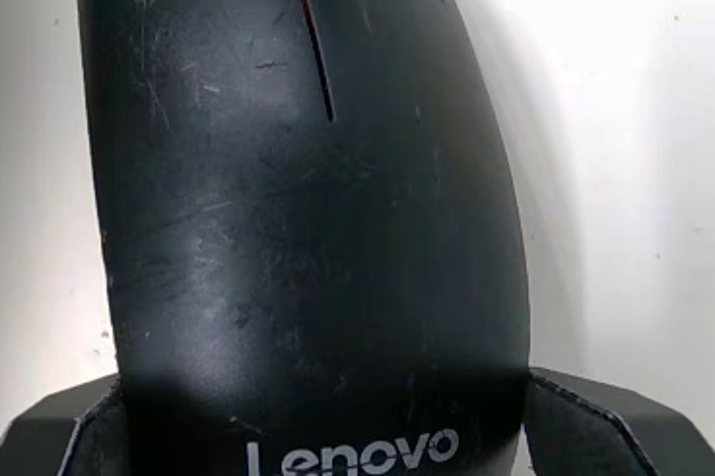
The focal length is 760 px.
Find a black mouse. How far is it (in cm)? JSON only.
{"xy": [306, 201], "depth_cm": 9.9}
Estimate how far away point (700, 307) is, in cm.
14.8
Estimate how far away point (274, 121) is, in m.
0.102
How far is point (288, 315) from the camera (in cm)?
9.6
